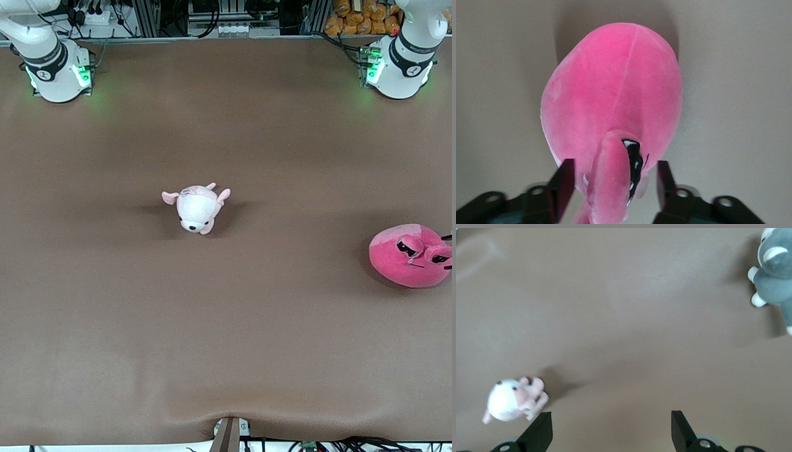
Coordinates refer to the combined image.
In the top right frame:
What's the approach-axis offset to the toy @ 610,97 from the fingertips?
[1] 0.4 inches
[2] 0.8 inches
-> 2
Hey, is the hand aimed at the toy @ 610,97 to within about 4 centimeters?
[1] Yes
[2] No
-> 2
